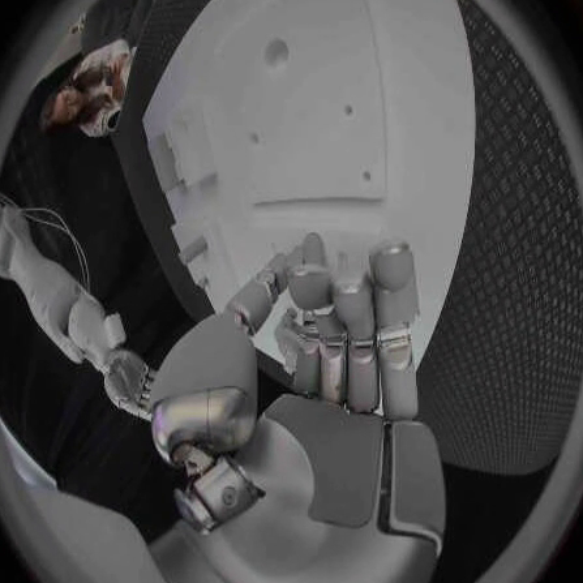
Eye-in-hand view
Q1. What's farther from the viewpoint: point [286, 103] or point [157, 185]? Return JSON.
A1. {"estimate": "point [157, 185]"}

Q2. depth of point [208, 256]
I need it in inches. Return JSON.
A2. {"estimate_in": 8.8}

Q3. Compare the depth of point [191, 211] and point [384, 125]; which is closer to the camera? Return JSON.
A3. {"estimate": "point [384, 125]"}

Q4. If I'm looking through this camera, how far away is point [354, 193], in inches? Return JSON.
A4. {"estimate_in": 3.7}

